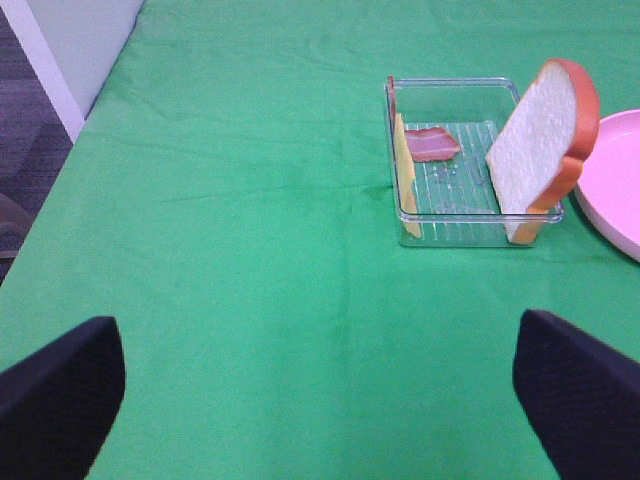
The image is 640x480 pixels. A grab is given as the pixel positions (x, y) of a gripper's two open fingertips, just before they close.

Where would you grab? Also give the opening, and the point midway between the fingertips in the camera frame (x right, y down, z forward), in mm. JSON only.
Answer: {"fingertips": [[374, 181], [434, 183]], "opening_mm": 52, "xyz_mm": [75, -31, 429]}

